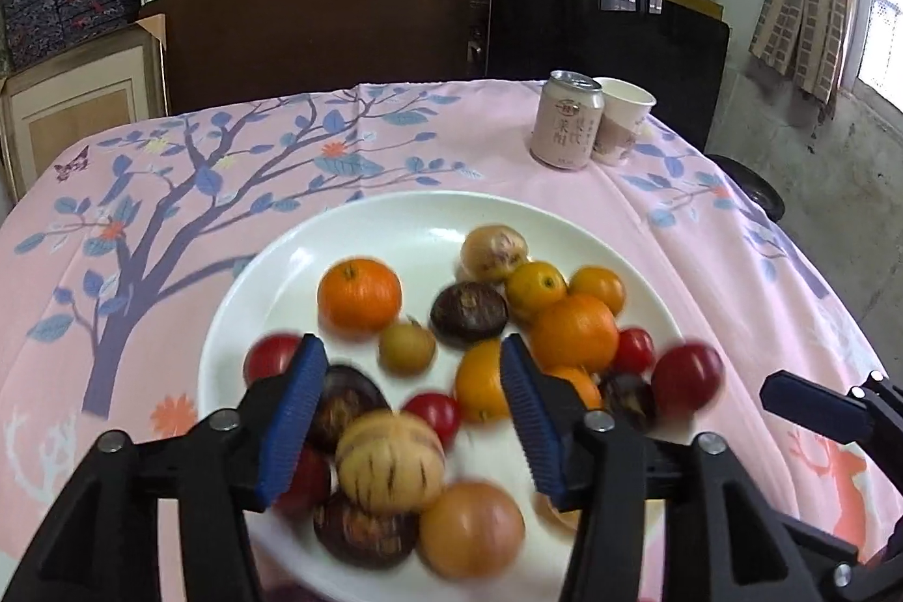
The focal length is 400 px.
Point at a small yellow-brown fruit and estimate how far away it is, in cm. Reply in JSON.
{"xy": [407, 347], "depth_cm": 19.2}
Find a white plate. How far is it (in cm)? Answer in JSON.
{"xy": [416, 219], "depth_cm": 27.4}
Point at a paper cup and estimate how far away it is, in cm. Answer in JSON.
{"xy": [622, 122], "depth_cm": 36.2}
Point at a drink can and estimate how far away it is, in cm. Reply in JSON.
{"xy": [566, 128], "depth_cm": 35.4}
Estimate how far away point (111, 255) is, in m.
0.263
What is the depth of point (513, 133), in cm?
43.4
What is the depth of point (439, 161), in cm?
37.4
